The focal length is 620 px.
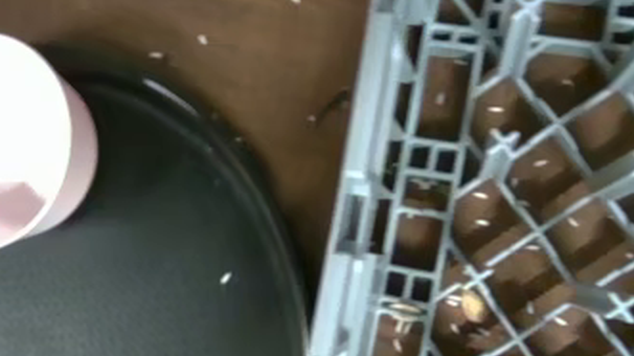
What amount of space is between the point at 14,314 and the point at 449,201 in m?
0.27

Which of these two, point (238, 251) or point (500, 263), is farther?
point (238, 251)

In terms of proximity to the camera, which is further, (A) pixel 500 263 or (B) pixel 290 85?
(B) pixel 290 85

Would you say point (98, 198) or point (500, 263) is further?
point (98, 198)

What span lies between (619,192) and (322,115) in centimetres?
16.0

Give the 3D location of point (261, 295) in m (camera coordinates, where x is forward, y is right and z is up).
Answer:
(0.343, -0.031, -0.066)

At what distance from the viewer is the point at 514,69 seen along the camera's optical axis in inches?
11.94

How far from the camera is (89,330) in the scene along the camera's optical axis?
36.5 cm

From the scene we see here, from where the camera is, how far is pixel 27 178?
38.5cm

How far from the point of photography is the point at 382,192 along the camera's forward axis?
319mm

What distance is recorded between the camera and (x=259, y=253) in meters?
0.35

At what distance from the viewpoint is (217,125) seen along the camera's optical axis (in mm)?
353

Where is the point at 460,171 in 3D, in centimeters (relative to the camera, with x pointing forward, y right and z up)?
(31.7, 7.3, 0.3)

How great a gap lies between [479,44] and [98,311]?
26.2 cm

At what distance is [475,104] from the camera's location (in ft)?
1.08

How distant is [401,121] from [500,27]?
0.07 metres

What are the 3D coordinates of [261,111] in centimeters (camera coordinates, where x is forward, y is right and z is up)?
(36.1, -3.2, 3.7)

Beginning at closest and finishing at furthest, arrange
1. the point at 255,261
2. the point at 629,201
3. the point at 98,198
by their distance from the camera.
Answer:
the point at 629,201 → the point at 255,261 → the point at 98,198

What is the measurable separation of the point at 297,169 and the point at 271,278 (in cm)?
6.3

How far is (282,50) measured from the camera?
1.191ft

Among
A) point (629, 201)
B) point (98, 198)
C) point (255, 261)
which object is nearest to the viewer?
point (629, 201)

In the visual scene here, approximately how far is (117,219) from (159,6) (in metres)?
0.13

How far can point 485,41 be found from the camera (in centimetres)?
32.3
